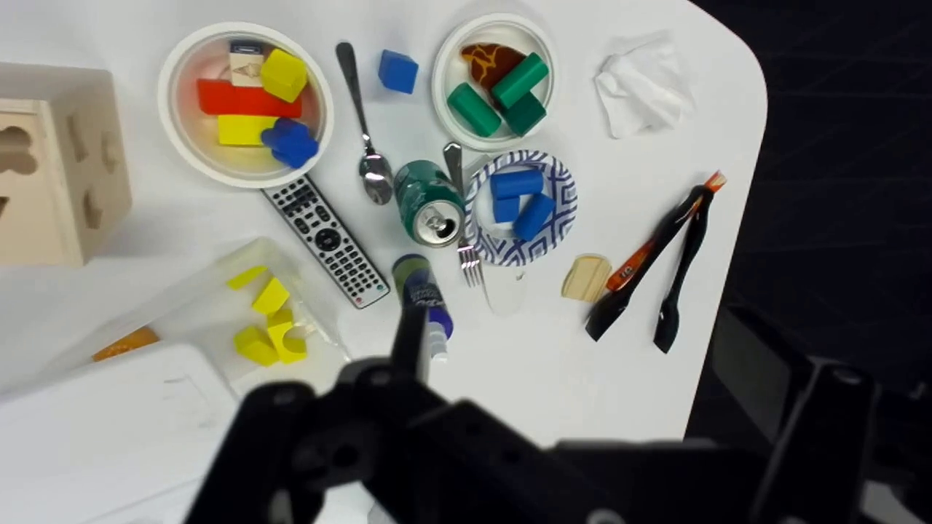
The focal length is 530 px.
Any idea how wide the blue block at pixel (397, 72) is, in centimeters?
3.9cm.
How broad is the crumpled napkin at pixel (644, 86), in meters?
0.107m.
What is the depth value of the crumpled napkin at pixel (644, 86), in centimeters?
62.7cm.
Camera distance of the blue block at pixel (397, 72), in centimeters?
54.7cm.
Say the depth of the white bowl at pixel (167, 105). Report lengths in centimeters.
48.8cm.
